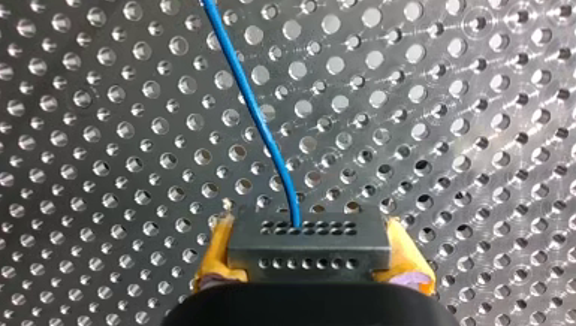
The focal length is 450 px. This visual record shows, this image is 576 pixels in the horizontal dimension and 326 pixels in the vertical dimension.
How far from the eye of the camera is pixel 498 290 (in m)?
0.260

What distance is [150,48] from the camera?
0.242 meters

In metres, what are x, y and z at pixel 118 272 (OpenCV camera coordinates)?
(-0.105, 0.068, 0.282)

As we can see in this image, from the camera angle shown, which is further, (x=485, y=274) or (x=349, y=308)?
(x=485, y=274)

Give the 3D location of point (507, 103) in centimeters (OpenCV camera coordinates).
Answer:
(11.3, -3.0, 22.9)

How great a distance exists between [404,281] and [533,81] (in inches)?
6.20

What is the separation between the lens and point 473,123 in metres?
0.234

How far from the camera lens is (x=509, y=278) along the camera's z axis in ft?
0.839

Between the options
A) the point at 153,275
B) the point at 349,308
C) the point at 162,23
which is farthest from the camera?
the point at 153,275

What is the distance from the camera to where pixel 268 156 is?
24.9cm

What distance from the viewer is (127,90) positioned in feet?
0.816

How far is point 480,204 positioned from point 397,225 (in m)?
0.129

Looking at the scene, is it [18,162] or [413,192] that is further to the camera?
[18,162]

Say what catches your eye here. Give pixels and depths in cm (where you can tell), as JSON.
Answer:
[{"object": "connector", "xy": [308, 241], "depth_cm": 12.2}, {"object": "blue cable", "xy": [244, 80]}]

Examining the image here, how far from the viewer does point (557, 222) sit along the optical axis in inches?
9.59

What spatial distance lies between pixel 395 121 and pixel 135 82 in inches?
5.56

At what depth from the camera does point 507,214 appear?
0.805 feet

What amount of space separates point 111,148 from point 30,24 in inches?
3.00
